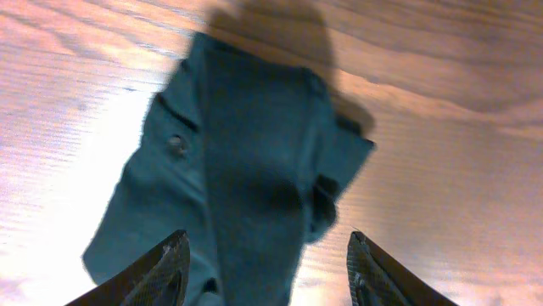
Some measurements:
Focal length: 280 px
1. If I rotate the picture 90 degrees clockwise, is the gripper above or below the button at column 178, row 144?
below
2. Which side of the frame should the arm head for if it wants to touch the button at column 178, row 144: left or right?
left
